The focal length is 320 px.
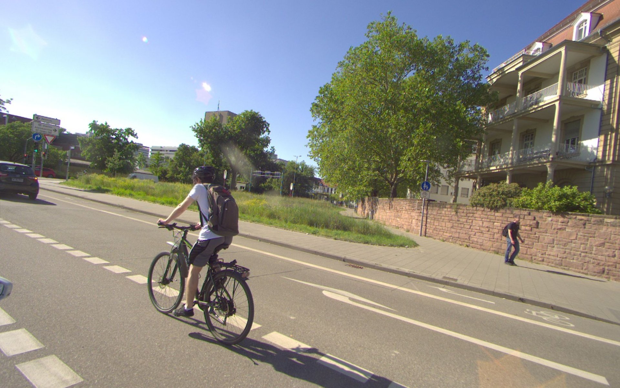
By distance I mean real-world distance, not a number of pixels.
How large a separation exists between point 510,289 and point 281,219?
439 inches

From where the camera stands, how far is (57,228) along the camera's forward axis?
28.4 ft

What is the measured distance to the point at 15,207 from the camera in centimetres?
1167

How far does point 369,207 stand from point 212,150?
64.1 feet

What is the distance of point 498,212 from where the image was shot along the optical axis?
15.4m

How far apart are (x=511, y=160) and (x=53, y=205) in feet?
103

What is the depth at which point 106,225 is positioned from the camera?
10306 millimetres

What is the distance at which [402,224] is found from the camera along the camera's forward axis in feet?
76.5

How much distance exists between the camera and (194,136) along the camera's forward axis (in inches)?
1538

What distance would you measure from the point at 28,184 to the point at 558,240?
73.8 ft

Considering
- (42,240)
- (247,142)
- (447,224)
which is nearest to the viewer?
(42,240)

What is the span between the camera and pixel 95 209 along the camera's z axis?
1500cm

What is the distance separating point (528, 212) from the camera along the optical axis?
558 inches

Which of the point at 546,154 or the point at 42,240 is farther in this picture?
the point at 546,154

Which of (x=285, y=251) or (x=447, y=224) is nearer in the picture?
(x=285, y=251)

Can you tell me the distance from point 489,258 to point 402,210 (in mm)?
10390

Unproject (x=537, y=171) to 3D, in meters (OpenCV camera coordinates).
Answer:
(19.42, -2.57, 27.35)

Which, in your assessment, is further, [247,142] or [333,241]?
[247,142]

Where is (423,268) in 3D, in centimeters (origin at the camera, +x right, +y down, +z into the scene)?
(332, 187, 945)

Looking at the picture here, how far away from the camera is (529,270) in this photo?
37.6 ft

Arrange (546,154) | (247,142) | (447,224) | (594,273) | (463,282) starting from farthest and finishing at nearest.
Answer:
(247,142) → (546,154) → (447,224) → (594,273) → (463,282)

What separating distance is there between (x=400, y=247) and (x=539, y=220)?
628cm

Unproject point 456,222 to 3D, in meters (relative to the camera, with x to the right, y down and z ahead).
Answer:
(8.04, 1.08, 17.66)
